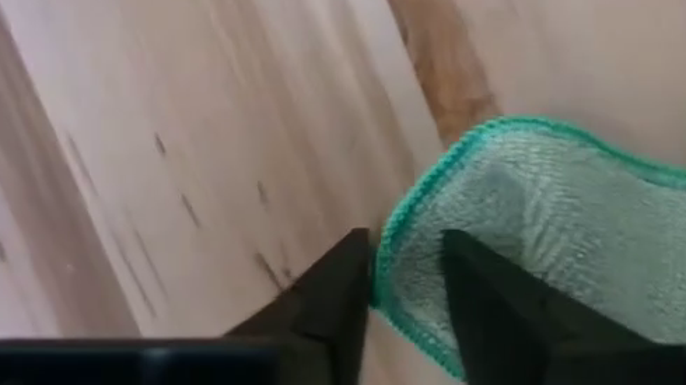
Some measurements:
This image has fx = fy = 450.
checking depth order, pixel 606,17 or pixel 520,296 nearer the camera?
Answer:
pixel 520,296
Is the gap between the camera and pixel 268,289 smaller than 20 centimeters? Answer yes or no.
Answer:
Yes.
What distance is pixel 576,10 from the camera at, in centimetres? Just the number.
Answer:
10.2
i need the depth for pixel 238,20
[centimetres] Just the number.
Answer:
10.9
